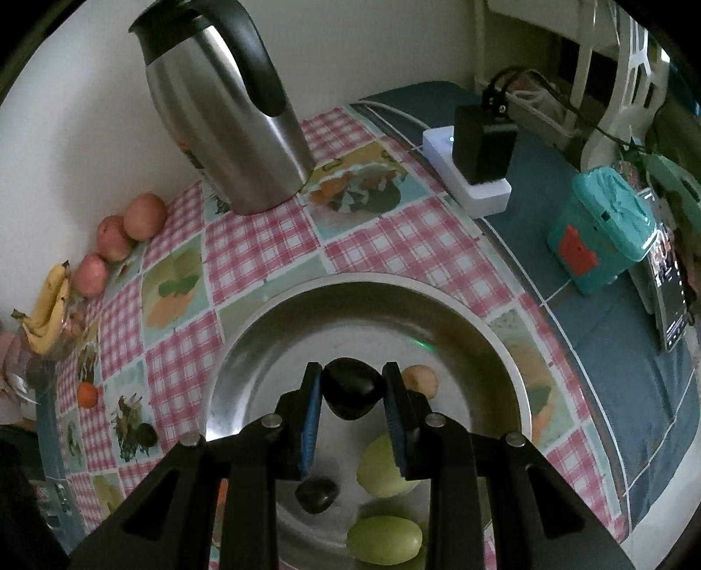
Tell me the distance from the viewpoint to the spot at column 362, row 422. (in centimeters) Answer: About 17.9cm.
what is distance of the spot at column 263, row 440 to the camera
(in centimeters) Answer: About 6.7cm.
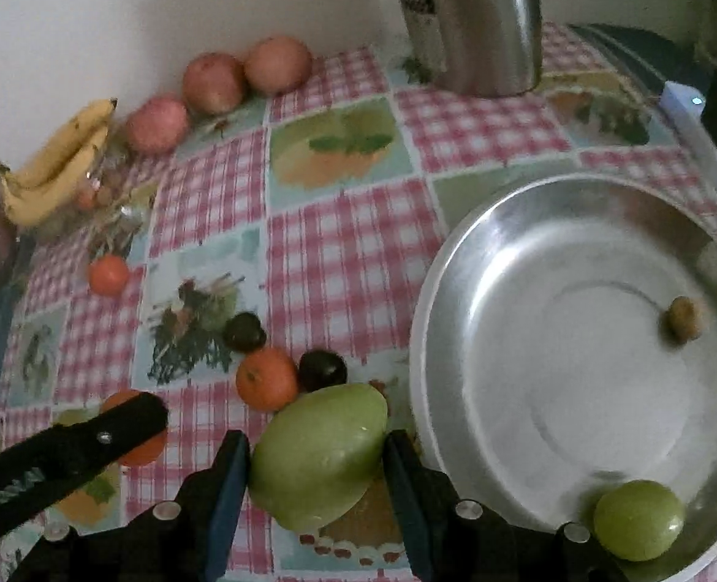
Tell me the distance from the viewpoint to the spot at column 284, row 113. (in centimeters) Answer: About 34.1cm.
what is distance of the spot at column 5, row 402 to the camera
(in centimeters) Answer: About 28.5cm.
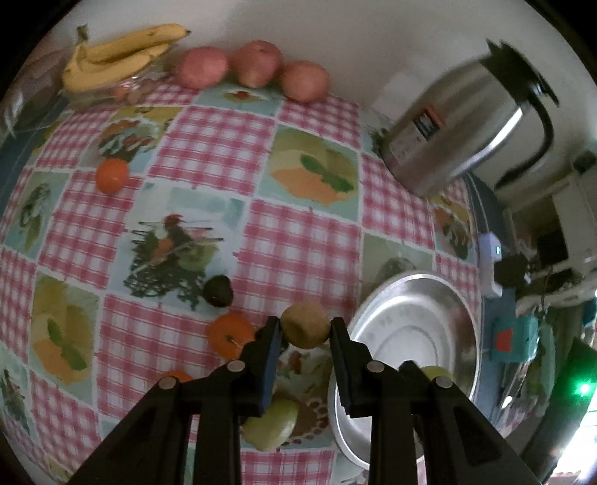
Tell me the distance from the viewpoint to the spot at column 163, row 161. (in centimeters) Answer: About 19.6cm.
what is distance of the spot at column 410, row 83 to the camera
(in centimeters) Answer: About 26.3cm.
